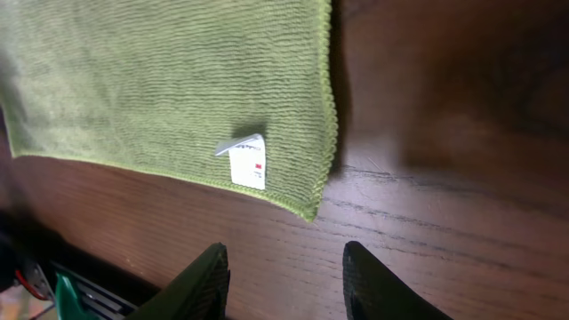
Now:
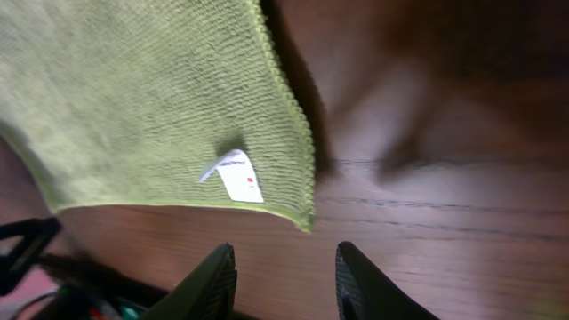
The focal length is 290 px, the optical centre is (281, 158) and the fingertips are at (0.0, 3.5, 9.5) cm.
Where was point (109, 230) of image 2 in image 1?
[72, 189]
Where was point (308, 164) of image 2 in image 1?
[326, 162]
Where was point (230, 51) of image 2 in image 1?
[285, 45]
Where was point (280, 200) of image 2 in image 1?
[284, 190]
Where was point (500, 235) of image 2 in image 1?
[468, 258]
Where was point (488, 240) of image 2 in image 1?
[456, 261]
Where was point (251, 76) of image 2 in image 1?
[295, 72]
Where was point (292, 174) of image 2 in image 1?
[305, 169]
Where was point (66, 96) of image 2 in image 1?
[84, 40]
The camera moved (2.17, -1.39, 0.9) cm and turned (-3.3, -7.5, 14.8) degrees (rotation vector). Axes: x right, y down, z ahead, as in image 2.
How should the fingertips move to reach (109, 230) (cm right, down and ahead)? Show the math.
In image 1: (72, 189)
Lens distortion: small
Without the rotation = (72, 189) rotated by (3.3, 7.5, -14.8) degrees = (137, 214)
Parallax in x = 137 - 109 = 28 px
Pixels from centre = 137 - 281 = -144 px
Depth = (focal length * move right - pixels from centre * move ahead) / parallax = (290 * 2.17 - (-144) * 0.9) / 28 = (629.3 - (-129.6)) / 28 = 758.9 / 28 = 27.1 cm
Right of the camera ≈ -16.3 cm
Down from the camera ≈ 6.8 cm
From the fingertips = (right, down, depth) - fingertips = (-16.3, 6.8, 27.1) - (0.0, 3.5, 9.5) = (-16.3, 3.3, 17.6) cm
If I closed now, would that point be between the fingertips? no
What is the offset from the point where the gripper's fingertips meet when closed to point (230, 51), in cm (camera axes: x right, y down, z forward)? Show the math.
In image 1: (285, 45)
Lens distortion: small
Without the rotation = (285, 45) rotated by (3.3, 7.5, -14.8) degrees = (291, 23)
Parallax in x = 291 - 230 = 61 px
Pixels from centre = 291 - 281 = 10 px
Depth = (focal length * move right - pixels from centre * move ahead) / parallax = (290 * 2.17 - 10 * 0.9) / 61 = (629.3 - 9) / 61 = 620.3 / 61 = 10.2 cm
Right of the camera = (x - centre x) * depth / focal length = (230 - 281) * 10.2 / 290 = -1.8 cm
Down from the camera = (y - centre y) * depth / focal length = (51 - 158) * 10.2 / 290 = -3.8 cm
From the fingertips = (right, down, depth) - fingertips = (-1.8, -3.8, 10.2) - (0.0, 3.5, 9.5) = (-1.8, -7.3, 0.7) cm
If I closed now, would that point be between the fingertips? no
